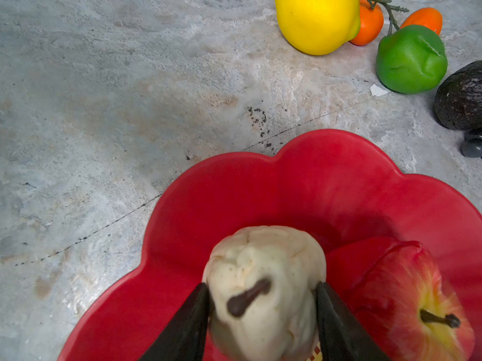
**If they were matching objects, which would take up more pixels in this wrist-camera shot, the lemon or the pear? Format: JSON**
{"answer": "the pear"}

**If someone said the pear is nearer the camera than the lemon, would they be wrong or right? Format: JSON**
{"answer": "right"}

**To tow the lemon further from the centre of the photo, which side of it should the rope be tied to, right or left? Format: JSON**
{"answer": "right"}

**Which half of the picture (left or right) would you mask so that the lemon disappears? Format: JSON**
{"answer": "right"}

